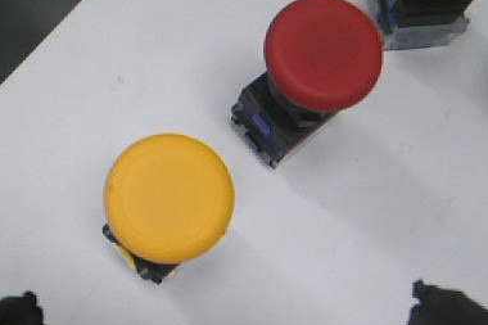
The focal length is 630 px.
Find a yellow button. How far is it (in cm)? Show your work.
Location: (168, 188)
Edges: (104, 198), (234, 198)
Size in pixels = 234 - 104 = 130 px
True size: about 3.8 cm
Distance from the camera = focal length * true size / size in pixels = 630 * 3.8 / 130 = 18.4 cm
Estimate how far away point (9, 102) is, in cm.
26.0
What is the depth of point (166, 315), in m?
0.249
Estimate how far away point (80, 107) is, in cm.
26.2
